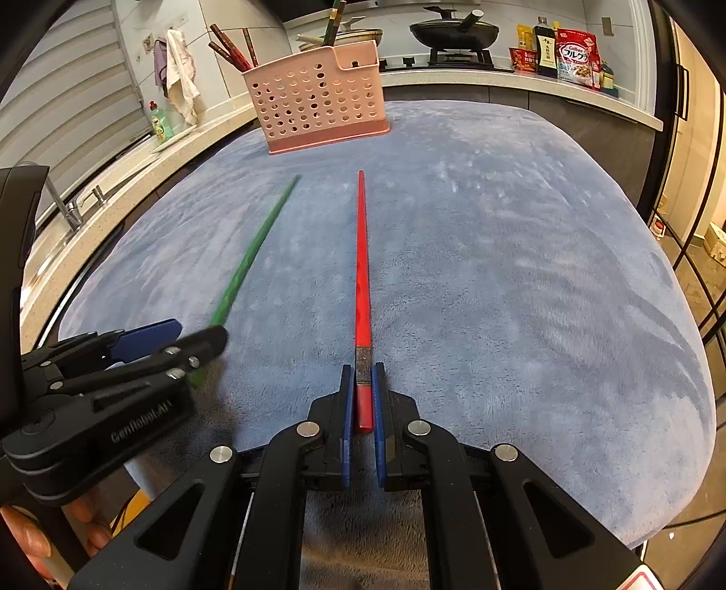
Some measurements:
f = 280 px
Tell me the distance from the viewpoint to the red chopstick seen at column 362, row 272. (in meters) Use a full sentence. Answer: The distance between the lens and the red chopstick seen at column 362, row 272 is 0.164 m.
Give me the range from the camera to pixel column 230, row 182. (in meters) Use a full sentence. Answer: The range from the camera to pixel column 230, row 182 is 0.321 m.
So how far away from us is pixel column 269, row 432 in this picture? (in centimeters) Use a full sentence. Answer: The range from the camera to pixel column 269, row 432 is 11.5 cm.
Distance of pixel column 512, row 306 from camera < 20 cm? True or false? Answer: True.
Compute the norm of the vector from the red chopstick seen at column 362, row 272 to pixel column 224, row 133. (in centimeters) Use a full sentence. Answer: Measured in 3D, the distance from the red chopstick seen at column 362, row 272 to pixel column 224, row 133 is 68.8 cm.
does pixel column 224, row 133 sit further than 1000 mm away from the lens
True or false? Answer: False.
